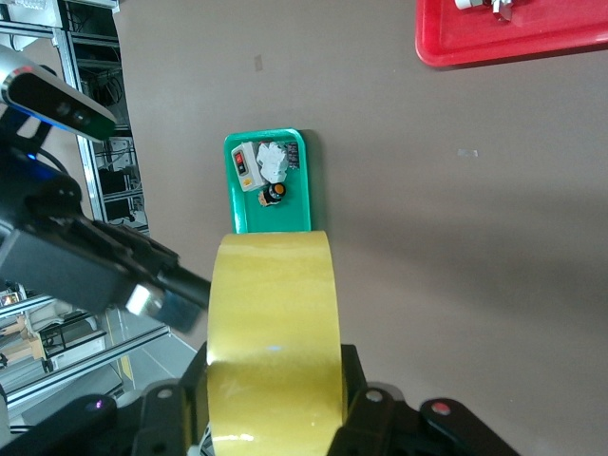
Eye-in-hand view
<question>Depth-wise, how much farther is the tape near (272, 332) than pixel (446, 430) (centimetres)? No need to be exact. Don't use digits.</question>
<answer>five centimetres</answer>
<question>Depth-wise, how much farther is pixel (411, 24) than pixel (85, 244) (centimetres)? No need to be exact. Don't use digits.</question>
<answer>thirty-two centimetres</answer>
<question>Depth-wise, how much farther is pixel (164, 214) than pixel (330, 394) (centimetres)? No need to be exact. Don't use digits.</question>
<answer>one hundred twelve centimetres</answer>
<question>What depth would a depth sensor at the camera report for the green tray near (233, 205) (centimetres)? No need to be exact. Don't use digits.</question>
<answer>ninety centimetres</answer>
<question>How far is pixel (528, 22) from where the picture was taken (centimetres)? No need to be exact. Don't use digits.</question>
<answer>forty-four centimetres</answer>
